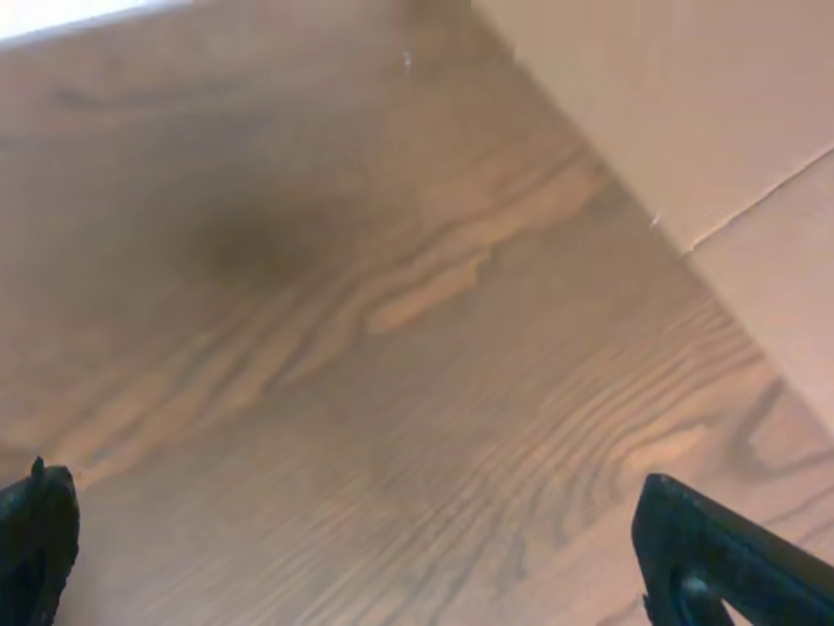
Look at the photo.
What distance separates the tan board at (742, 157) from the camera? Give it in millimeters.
405 mm

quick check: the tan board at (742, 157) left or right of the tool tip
Right

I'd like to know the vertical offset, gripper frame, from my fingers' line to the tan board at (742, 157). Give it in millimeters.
4 mm up

